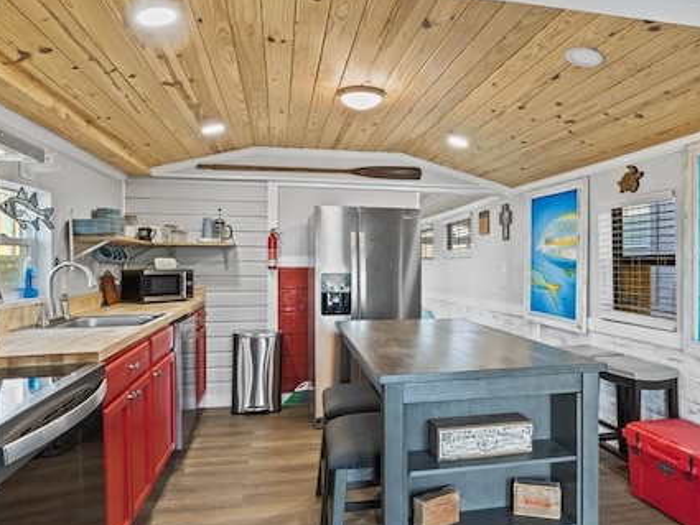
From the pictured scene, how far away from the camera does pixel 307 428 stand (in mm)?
4426

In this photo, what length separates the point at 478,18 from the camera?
2.16 meters

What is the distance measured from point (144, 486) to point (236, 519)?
1.61 feet

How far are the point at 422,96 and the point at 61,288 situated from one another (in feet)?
8.58

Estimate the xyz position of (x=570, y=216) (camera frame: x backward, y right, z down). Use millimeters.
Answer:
(-4395, 1843, -385)

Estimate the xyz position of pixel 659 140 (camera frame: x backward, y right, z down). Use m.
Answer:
(-3.28, 1.96, -0.77)

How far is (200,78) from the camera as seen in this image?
2.99 m

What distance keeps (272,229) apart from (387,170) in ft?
4.03

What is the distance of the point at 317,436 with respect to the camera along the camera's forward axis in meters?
4.23

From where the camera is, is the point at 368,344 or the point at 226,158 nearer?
the point at 368,344

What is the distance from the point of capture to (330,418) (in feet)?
8.22

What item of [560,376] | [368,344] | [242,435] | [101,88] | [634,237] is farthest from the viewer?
[242,435]

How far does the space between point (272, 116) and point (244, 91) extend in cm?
66

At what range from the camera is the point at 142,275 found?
4.47 metres

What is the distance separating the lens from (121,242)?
4392mm

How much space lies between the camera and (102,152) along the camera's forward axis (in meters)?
4.05

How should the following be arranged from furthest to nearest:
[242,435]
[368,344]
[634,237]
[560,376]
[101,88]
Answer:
[242,435]
[634,237]
[101,88]
[368,344]
[560,376]

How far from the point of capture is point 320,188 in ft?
17.6

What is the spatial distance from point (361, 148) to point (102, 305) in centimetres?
255

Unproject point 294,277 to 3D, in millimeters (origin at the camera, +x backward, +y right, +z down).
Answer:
(-5319, -517, 146)

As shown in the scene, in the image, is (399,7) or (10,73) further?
(10,73)

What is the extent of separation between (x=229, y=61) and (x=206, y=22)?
458mm

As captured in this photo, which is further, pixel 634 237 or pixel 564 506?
pixel 634 237
